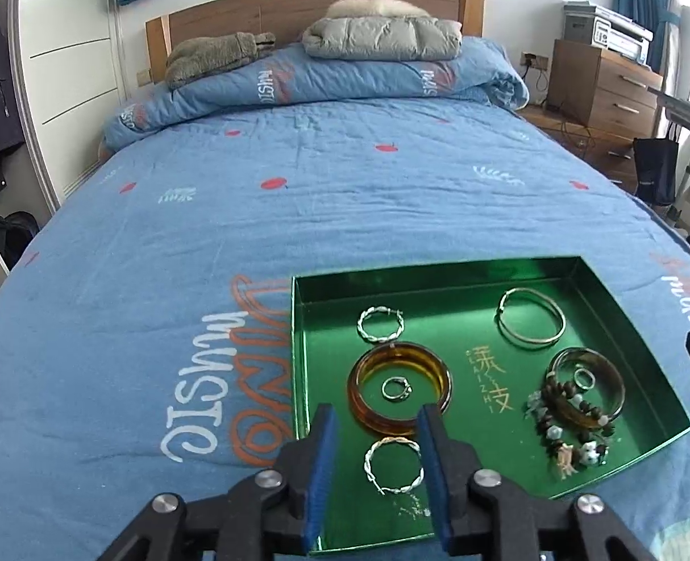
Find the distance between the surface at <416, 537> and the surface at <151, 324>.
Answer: I get 307 mm.
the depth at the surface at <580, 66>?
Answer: The depth is 1172 mm.
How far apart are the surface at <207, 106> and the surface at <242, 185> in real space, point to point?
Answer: About 734 mm apart.
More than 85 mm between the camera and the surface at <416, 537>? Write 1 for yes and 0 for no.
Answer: 1
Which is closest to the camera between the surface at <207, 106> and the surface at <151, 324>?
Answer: The surface at <151, 324> is the nearer one.
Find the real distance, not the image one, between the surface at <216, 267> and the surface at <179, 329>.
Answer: Roughly 93 mm.
